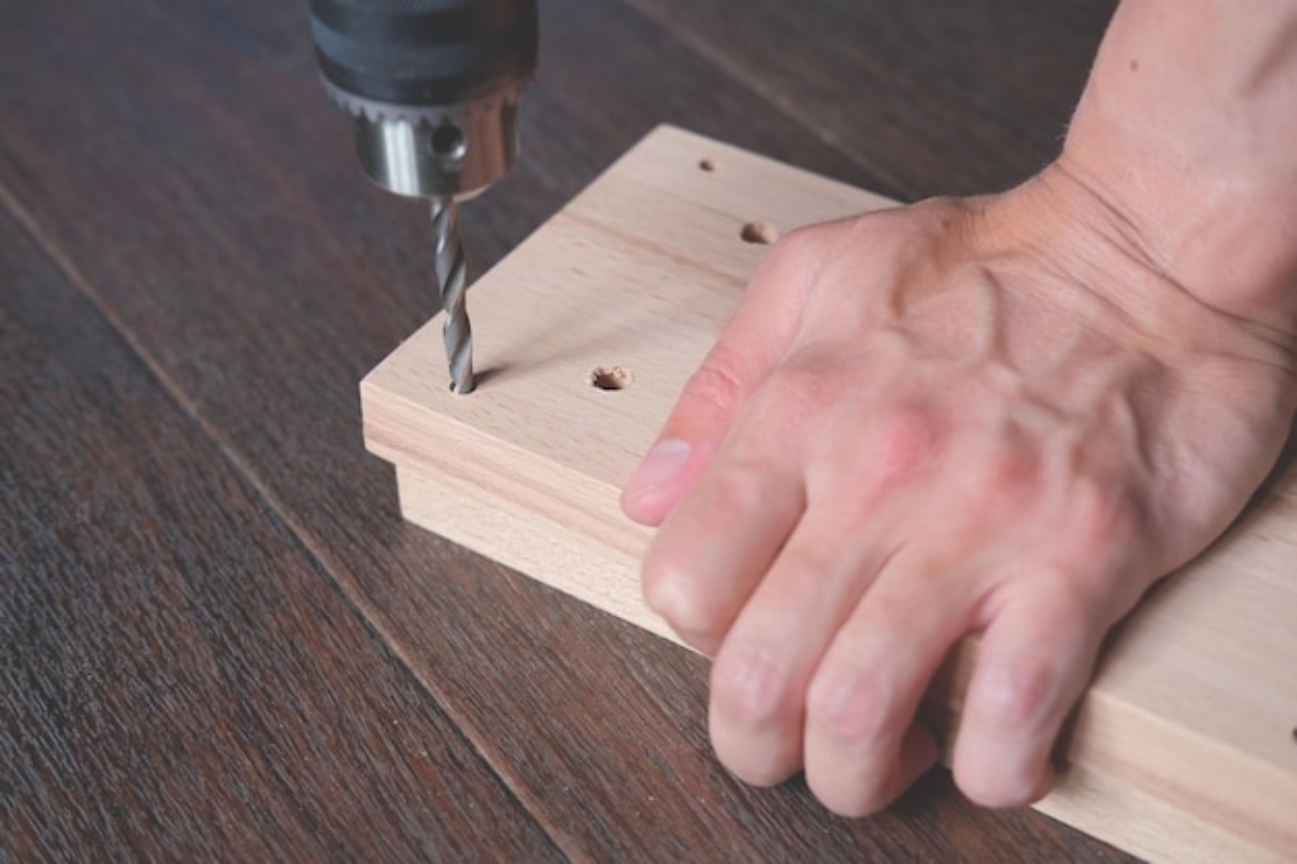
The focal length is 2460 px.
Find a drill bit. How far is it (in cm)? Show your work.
Pixel: (452, 295)
Edge pixels: (444, 199), (460, 394)
Size in pixels = √((460 − 444)² + (394 − 199)²) = 196 px
Real size ≈ 4.1 cm
Depth = focal length × real size ÷ size in pixels = 2460 × 4.1 ÷ 196 = 51.5 cm
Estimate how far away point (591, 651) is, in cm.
51.6
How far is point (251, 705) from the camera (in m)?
0.50
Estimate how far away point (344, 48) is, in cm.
45.7
